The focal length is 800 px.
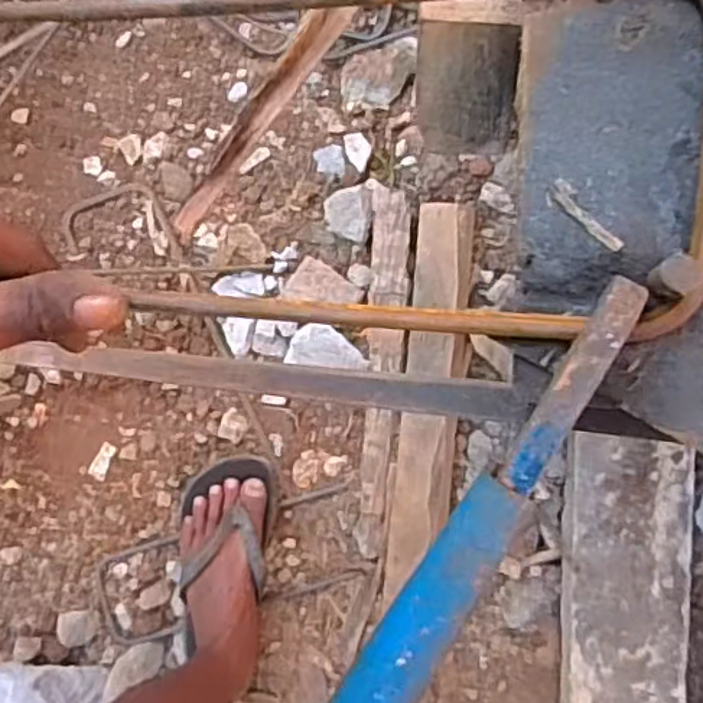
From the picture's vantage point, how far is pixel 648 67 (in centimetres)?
25.0

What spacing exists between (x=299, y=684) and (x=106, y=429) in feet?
1.33

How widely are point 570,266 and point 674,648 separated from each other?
2.754 feet

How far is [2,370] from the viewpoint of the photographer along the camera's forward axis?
99.9cm

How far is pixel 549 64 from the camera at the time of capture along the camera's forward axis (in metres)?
0.25

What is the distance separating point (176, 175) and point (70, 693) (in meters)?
0.65

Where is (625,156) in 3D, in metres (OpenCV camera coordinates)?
(0.086, -0.062, 0.253)

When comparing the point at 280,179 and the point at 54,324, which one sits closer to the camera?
the point at 54,324

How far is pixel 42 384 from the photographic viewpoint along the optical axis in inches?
39.79

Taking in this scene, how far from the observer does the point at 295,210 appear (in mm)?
1026

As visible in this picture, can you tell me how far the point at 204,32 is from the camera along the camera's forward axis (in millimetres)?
1026

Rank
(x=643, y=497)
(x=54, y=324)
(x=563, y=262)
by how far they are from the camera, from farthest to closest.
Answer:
1. (x=643, y=497)
2. (x=54, y=324)
3. (x=563, y=262)

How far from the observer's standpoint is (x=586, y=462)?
0.96m

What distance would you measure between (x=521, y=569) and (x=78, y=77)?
844mm

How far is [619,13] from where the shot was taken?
0.25m

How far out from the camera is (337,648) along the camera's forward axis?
1.04 metres

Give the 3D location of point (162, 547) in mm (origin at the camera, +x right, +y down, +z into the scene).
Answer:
(-245, 250, 1052)

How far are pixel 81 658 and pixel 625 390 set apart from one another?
96.7 cm

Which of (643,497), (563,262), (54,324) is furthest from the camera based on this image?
(643,497)

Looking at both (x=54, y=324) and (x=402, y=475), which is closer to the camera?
(x=54, y=324)

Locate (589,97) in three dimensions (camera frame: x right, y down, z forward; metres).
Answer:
(0.076, -0.081, 0.254)

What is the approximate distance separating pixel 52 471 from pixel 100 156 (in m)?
0.41
